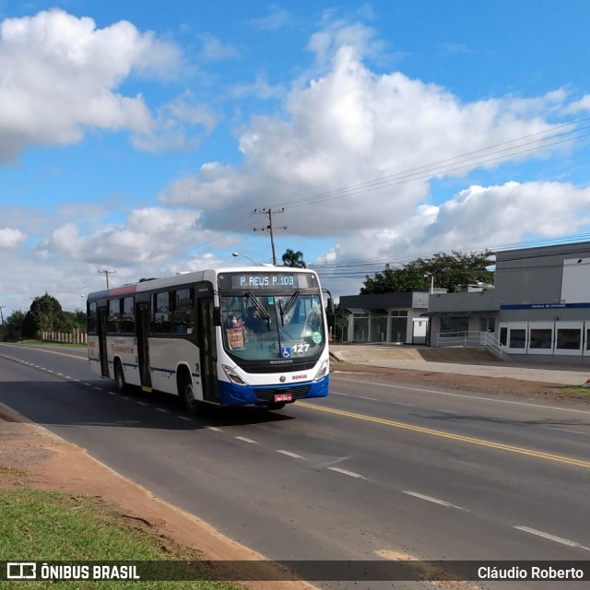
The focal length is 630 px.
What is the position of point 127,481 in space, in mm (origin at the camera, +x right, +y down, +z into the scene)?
(-2147, 2395, 8078)

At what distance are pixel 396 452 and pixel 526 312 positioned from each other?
38.8m

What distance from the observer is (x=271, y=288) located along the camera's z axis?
41.7ft

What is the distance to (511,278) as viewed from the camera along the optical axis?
154 ft

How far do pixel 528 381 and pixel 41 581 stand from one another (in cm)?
2447

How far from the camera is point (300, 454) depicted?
32.3ft

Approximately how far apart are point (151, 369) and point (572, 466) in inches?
405

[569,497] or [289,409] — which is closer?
[569,497]

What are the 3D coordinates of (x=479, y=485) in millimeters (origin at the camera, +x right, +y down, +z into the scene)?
(2317, 2386, 7891)

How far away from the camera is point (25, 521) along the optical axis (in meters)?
5.45

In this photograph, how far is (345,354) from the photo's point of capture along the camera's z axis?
132 feet

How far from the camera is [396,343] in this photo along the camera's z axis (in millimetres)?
60531

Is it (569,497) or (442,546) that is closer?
(442,546)

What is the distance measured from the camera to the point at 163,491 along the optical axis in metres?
7.80

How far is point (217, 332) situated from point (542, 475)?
6312mm

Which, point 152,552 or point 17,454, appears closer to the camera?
point 152,552

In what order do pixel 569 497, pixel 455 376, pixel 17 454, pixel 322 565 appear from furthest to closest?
pixel 455 376 → pixel 17 454 → pixel 569 497 → pixel 322 565

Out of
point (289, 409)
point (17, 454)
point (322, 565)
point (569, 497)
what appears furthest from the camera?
point (289, 409)

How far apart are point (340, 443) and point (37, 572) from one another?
268 inches

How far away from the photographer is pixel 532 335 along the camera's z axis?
44.9 m

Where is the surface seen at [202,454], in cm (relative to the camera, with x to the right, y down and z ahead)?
(-147, 253, 1000)

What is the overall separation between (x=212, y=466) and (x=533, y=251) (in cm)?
4084

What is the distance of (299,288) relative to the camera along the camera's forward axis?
13.0 meters
